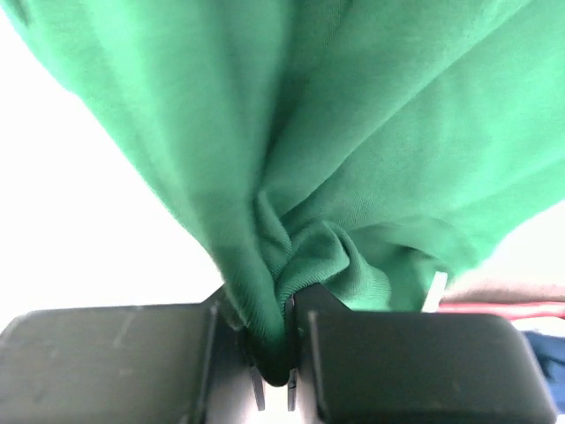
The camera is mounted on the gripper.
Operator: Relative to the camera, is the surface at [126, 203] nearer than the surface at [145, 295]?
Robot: Yes.
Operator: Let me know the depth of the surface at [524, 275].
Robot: Roughly 11.9 in.
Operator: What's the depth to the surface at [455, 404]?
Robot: Roughly 1.2 in.
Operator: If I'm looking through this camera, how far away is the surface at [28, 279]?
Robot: Roughly 7.9 in.
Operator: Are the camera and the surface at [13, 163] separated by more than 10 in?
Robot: No.
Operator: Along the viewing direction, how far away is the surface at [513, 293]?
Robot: Roughly 12.6 in.
